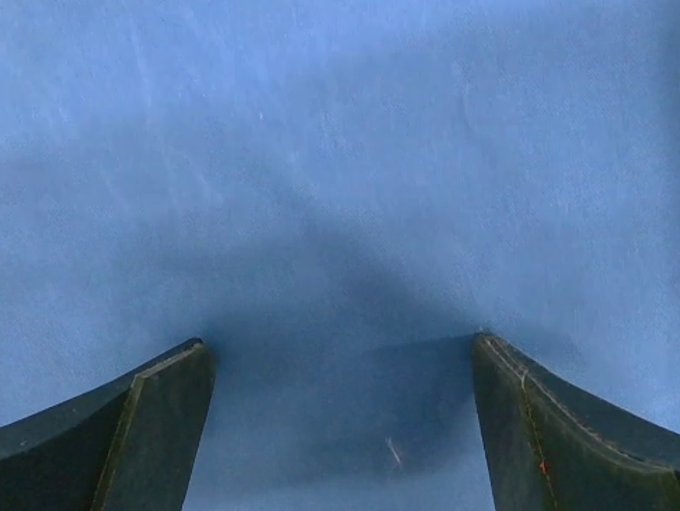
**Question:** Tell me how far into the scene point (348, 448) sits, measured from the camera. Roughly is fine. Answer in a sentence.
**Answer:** From the viewpoint of this photo, point (348, 448) is 154 millimetres away.

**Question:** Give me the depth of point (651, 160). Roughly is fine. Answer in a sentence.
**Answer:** Point (651, 160) is at a depth of 135 millimetres.

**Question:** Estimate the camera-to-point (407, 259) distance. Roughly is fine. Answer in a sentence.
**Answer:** The distance between the lens and point (407, 259) is 144 millimetres.

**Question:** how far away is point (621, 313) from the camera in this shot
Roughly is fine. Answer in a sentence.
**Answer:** The distance from the camera to point (621, 313) is 142 millimetres.

